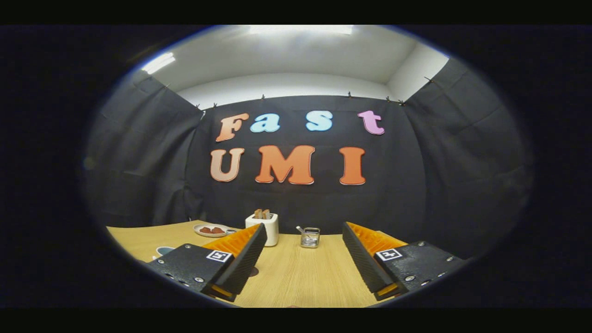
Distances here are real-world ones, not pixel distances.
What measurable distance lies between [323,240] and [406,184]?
668 millimetres

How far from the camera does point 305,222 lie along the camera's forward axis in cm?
80.9

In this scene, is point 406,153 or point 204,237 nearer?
point 204,237

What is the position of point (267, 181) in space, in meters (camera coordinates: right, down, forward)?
(-0.195, 0.056, 0.869)

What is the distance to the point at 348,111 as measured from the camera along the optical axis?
0.941 metres

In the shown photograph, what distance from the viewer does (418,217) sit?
0.763m

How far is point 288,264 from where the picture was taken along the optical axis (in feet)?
1.451

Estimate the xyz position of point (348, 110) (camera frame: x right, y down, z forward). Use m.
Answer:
(0.331, -0.498, 0.936)

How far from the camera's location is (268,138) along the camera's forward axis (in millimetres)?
931

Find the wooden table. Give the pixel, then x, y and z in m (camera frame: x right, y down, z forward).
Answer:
(296,282), at (-0.014, 0.360, 0.322)

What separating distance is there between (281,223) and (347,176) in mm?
487

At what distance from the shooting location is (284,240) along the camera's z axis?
682 mm

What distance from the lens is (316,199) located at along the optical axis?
0.833m

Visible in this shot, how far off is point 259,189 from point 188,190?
53.6 centimetres

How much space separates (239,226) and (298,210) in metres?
0.391

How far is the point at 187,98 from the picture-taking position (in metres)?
1.416
